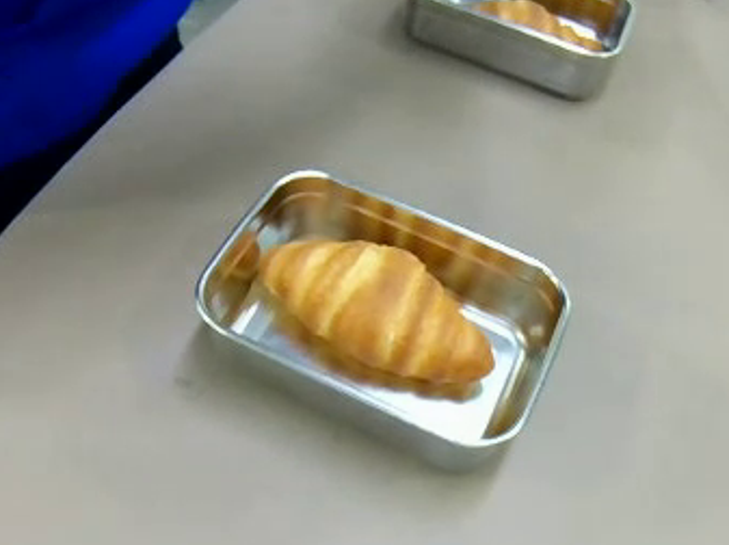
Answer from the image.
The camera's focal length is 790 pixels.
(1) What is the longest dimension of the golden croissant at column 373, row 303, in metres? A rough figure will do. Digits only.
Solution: 0.12
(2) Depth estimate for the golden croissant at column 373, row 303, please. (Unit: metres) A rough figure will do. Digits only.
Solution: 0.43
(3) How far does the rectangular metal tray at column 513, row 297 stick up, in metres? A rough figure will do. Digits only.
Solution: 0.05
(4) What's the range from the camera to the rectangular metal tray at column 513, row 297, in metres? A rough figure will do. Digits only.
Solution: 0.45
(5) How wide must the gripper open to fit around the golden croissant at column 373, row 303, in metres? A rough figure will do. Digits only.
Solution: 0.07
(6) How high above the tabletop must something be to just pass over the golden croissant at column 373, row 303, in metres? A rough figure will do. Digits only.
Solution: 0.04
